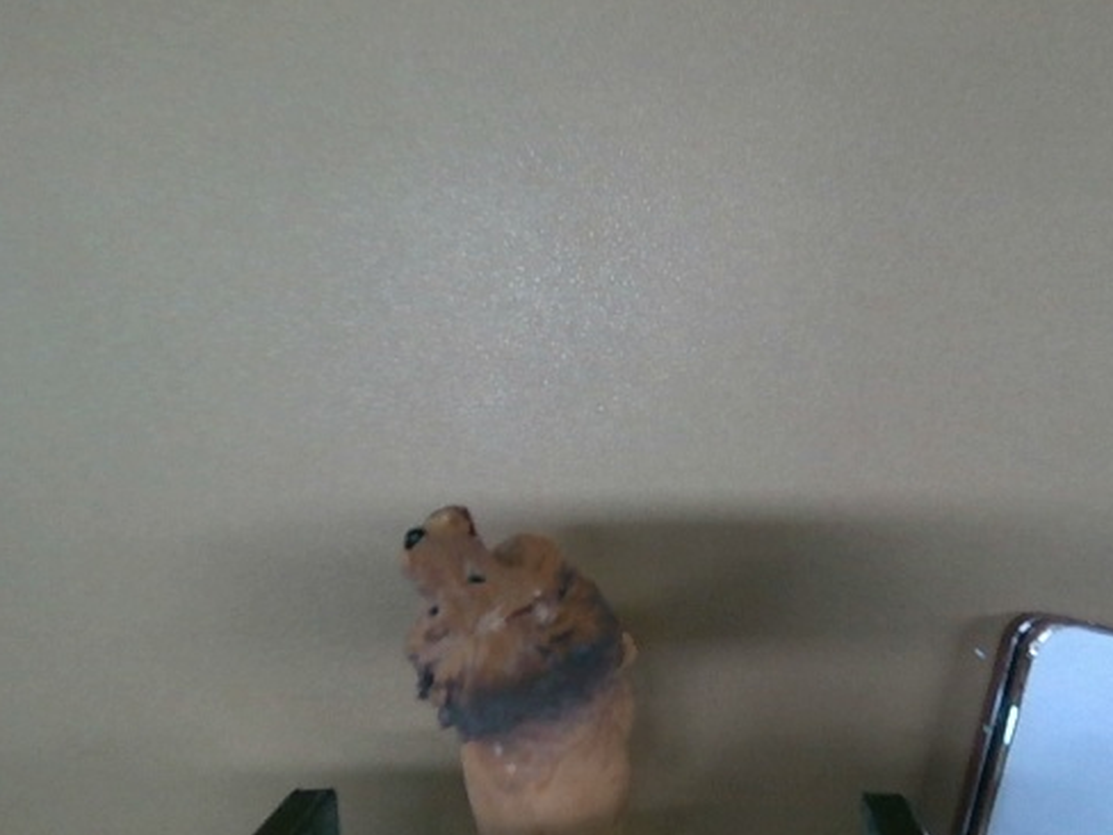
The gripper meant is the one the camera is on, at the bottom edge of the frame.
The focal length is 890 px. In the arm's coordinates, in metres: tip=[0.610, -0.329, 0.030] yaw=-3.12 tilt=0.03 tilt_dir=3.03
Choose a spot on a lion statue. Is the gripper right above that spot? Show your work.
Lion statue: pixel (525, 758)
Where the gripper would land: (601, 814)
Gap right in the image ≈ -0.012 m
Gap up in the image ≈ 0.017 m
Image right, in the arm's axes = (cos(yaw), sin(yaw)) = (cos(-3.12), sin(-3.12)) = (-1.000, -0.022)
Image up, in the arm's axes = (-sin(yaw), cos(yaw)) = (0.022, -1.000)
Move = gap right × image right + gap up × image up = -0.012 × (-1.000, -0.022) + 0.017 × (0.022, -1.000) = (0.012, -0.017) m
New position = tip + move = (0.610, -0.329) + (0.012, -0.017) = (0.622, -0.346) m
Distance to move = √(0.012² + (-0.017)²) = 0.021 m
Lined up (within 0.02 m)? 0.021 ≥ 0.02, so no
